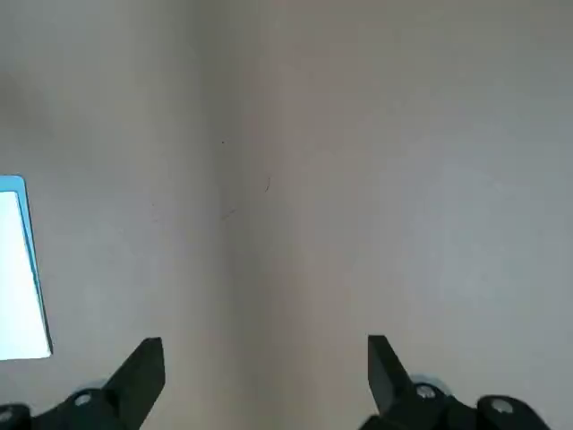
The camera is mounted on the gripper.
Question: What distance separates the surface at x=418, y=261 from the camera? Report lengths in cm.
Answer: 56.9 centimetres.

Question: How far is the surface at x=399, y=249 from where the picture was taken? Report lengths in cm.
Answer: 56.7 centimetres.

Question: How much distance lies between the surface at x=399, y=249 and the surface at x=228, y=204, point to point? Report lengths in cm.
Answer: 28.9 centimetres.

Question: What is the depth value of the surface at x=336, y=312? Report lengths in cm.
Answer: 58.6 centimetres.

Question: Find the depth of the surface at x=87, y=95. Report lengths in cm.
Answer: 54.3 centimetres.

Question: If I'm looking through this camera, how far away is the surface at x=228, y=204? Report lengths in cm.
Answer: 56.4 centimetres.

